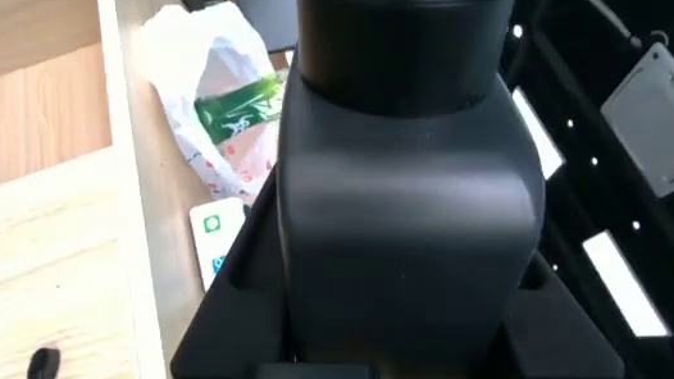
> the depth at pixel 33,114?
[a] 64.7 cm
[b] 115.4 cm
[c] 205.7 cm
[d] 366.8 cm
[b]
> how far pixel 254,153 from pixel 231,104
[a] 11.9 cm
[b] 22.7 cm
[a]
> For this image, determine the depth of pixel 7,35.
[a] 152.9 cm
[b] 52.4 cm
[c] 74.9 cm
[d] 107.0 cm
[d]
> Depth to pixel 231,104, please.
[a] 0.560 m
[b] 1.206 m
[a]
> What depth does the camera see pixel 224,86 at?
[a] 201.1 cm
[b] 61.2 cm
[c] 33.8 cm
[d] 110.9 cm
[b]
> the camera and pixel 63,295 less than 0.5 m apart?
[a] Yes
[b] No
[a]
